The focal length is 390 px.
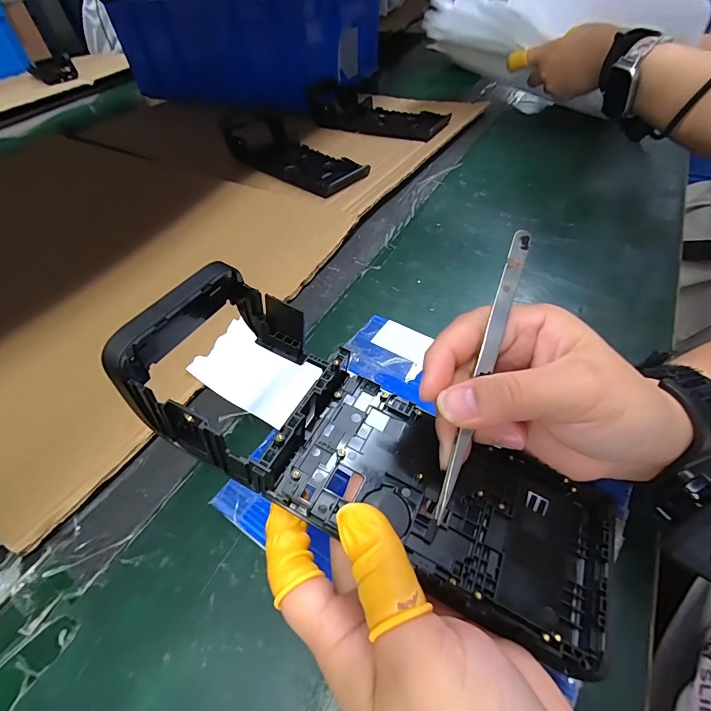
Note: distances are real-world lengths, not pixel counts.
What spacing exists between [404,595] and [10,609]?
0.771 feet

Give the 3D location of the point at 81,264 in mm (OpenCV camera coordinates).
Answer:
(-297, -99, 421)

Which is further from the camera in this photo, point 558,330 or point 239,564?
point 239,564

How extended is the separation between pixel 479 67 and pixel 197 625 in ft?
2.492

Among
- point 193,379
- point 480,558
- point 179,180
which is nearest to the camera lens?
point 480,558

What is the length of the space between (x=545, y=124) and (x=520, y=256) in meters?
0.584

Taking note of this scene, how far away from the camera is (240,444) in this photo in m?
0.267

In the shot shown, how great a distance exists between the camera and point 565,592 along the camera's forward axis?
0.158 meters

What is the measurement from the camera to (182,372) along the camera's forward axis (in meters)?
0.300

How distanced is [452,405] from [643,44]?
46.0cm

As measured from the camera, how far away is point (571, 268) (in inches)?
14.62

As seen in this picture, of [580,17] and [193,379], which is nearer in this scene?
[193,379]

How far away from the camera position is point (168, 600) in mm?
212

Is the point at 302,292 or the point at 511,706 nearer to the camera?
the point at 511,706

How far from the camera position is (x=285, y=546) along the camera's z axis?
0.153 m

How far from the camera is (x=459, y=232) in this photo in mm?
417

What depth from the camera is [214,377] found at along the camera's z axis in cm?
29.7

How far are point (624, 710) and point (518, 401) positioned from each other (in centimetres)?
15.8

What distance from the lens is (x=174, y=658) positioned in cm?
19.7

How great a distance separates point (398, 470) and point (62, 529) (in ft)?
0.701

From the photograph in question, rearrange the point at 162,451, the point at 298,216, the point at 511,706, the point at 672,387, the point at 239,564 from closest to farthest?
the point at 511,706, the point at 672,387, the point at 239,564, the point at 162,451, the point at 298,216

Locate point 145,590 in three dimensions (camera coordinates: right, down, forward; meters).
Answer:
(-0.116, 0.130, 0.216)

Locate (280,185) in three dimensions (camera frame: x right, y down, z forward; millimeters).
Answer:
(-96, -218, 500)
